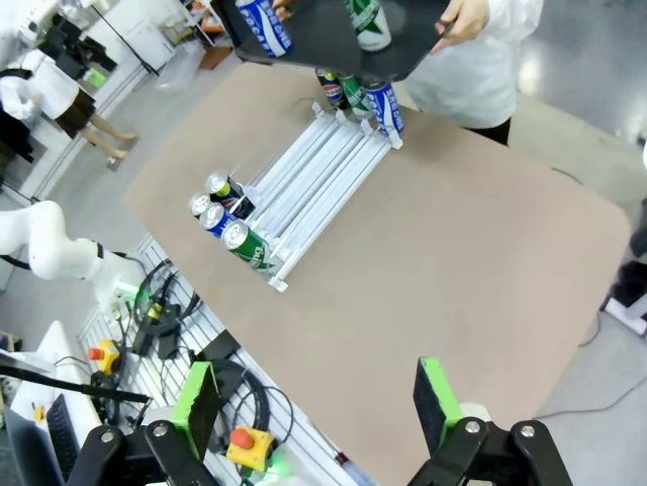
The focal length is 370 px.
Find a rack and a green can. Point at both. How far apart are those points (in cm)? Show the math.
Rack: at (297, 194), depth ≈ 74.8 cm
Green can: at (239, 238), depth ≈ 57.4 cm
Gap across the image ≈ 12.6 cm
Depth gap = 74.8 - 57.4 = 17.4 cm
Straight-line distance = √(gap across the image² + depth gap²) = √(12.6² + 17.4²) = 21.5 cm
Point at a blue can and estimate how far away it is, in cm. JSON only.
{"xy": [380, 93], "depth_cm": 62.9}
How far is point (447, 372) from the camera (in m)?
0.506
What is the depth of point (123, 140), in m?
3.024
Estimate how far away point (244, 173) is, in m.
0.848
